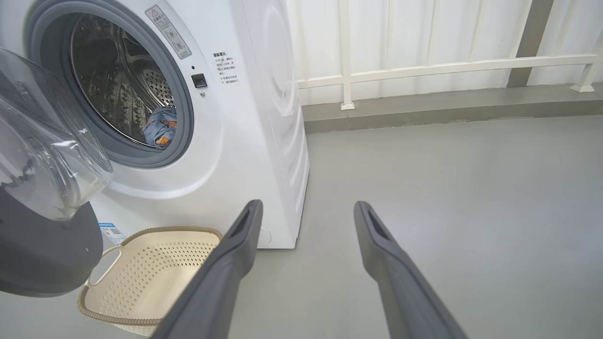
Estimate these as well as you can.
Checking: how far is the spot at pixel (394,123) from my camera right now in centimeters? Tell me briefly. 118.6 cm.
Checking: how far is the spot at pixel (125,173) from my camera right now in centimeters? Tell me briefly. 55.4 cm.
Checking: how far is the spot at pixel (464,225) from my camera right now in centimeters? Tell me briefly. 64.6 cm.
